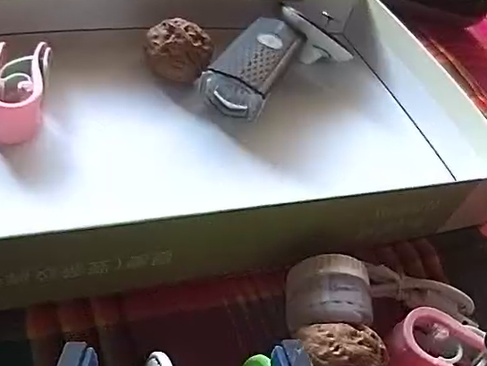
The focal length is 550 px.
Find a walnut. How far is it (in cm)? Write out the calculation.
Pixel: (178, 42)
Opposite edges: (156, 76), (195, 23)
Span in the image = sqrt((195 - 156)^2 + (76 - 23)^2) = 66 px
True span ≈ 2.9 cm
Depth = focal length * true span / span in the image = 550 * 2.9 / 66 = 24.2 cm
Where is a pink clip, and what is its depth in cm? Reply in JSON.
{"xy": [12, 92], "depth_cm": 19.9}
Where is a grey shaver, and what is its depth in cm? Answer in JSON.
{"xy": [246, 74], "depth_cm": 21.8}
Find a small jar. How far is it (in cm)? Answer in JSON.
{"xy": [327, 285], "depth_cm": 15.9}
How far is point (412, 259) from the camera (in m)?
0.205
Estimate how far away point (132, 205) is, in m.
0.192
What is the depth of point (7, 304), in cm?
15.4
